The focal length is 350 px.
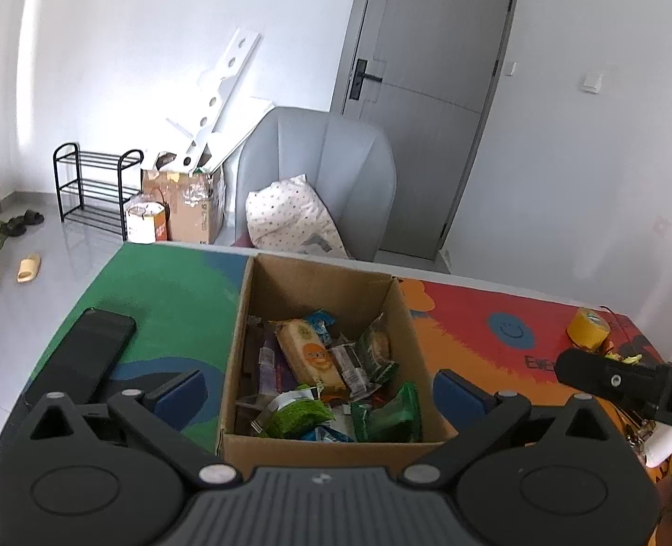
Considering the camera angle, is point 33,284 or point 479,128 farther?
point 479,128

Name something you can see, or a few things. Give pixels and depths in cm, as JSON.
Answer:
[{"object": "counter", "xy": [170, 299], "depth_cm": 41.3}]

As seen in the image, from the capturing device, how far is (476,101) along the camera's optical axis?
170.2 cm

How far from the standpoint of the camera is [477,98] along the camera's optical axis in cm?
169.0

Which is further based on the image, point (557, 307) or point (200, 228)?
point (200, 228)

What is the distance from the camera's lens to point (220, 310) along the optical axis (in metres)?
0.416

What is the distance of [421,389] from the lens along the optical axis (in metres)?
0.264

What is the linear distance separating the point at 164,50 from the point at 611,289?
7.437ft

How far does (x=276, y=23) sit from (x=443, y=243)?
1651mm

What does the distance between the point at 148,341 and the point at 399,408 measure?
27.9 centimetres

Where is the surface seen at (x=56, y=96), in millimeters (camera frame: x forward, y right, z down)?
(1474, -1765, -1174)

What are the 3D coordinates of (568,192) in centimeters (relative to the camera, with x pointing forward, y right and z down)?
(107.5, 87.3, -31.0)

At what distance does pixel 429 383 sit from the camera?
258 millimetres

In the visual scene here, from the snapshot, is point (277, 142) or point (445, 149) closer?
point (277, 142)

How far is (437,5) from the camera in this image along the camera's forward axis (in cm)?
140.5

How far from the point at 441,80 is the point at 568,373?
192.8cm

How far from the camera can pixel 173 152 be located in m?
1.675

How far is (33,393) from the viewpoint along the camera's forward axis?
0.755 ft
